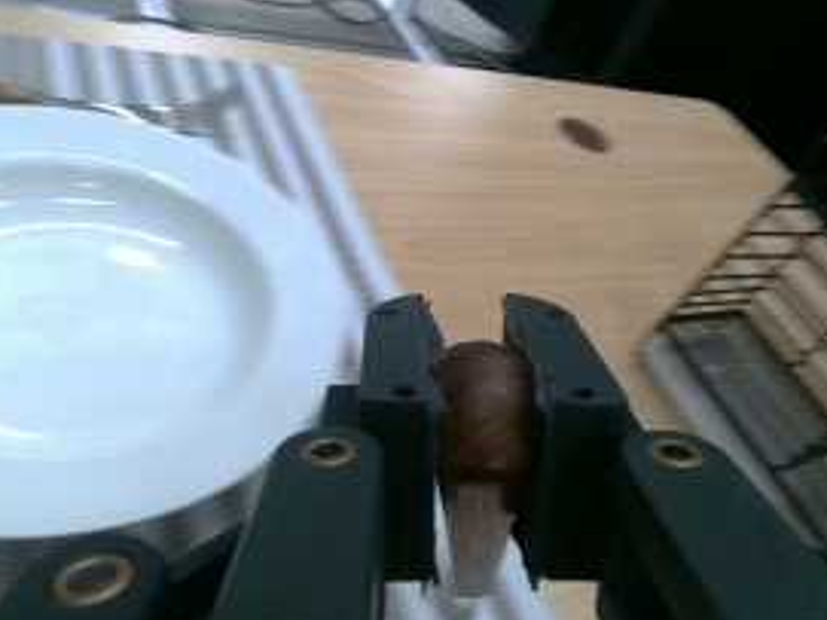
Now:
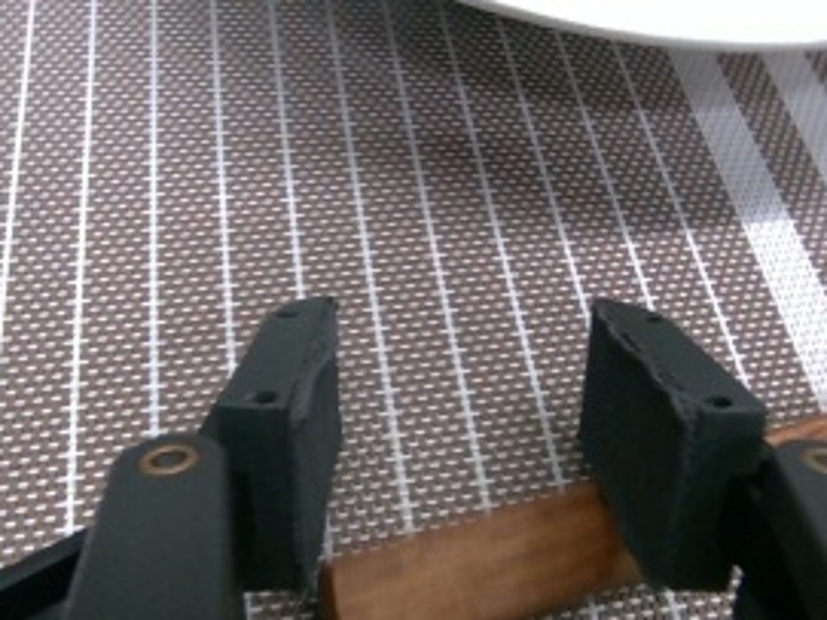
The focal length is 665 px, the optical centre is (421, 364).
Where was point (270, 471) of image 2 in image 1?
on the gripper
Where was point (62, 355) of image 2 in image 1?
out of view
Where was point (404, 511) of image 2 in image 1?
out of view
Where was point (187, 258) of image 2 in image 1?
out of view
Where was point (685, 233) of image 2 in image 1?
hidden
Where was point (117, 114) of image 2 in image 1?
out of view
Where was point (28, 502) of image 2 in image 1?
out of view
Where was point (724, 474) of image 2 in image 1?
on the gripper
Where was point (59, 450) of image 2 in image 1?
out of view
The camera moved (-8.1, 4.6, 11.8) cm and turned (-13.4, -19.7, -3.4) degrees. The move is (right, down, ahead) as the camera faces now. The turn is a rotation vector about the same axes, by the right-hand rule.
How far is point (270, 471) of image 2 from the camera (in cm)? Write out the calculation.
In image 1: it moves with the camera, so can't triangulate
Estimated depth ≈ 7.1 cm
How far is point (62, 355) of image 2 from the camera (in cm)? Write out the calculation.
In image 1: out of view, so can't triangulate
Estimated depth ≈ 11.0 cm
